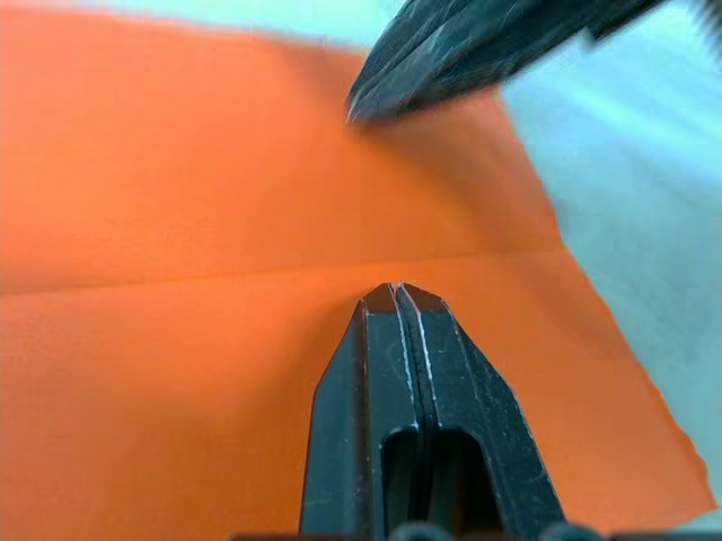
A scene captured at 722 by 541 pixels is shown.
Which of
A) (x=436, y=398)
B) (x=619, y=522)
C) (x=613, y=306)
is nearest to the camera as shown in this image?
(x=436, y=398)

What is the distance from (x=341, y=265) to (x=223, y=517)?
0.175 ft

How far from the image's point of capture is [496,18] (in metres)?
0.09

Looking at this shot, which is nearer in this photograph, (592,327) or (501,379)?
(501,379)

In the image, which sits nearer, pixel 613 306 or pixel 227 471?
pixel 227 471

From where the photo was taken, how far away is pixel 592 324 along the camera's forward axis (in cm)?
11.8

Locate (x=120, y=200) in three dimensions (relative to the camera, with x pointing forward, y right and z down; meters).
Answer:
(0.091, -0.050, -0.015)

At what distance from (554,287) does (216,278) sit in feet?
0.28

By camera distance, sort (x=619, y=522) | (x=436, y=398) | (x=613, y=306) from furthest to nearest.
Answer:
(x=613, y=306)
(x=619, y=522)
(x=436, y=398)

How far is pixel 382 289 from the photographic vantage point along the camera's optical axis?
0.08 metres

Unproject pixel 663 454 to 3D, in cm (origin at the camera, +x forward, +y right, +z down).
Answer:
(9.9, 6.8, 4.2)

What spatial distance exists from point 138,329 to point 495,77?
0.09 metres

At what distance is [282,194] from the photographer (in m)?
0.10

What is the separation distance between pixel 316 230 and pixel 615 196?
0.375ft

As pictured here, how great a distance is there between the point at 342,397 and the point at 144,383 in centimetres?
3.9

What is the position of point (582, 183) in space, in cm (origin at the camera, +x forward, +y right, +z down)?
(15.4, 7.7, -3.0)

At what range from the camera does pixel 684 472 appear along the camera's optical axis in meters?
0.10

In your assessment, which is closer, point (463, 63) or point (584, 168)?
point (463, 63)

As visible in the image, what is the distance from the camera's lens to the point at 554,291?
11.8 cm

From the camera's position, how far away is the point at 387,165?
120 mm

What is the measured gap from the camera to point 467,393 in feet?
0.21

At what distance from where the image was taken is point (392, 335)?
69 millimetres
